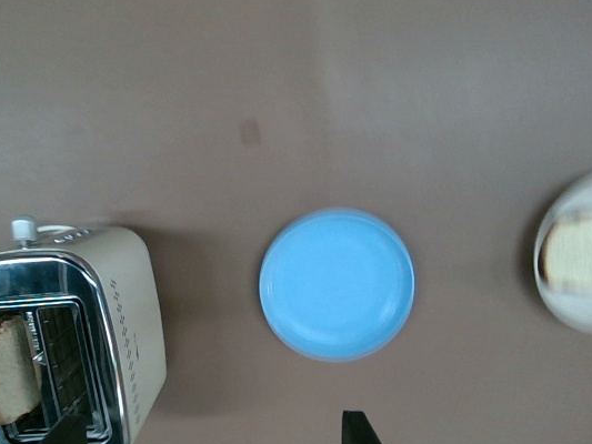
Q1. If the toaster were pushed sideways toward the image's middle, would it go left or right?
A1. right

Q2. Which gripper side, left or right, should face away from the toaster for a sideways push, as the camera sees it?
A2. right

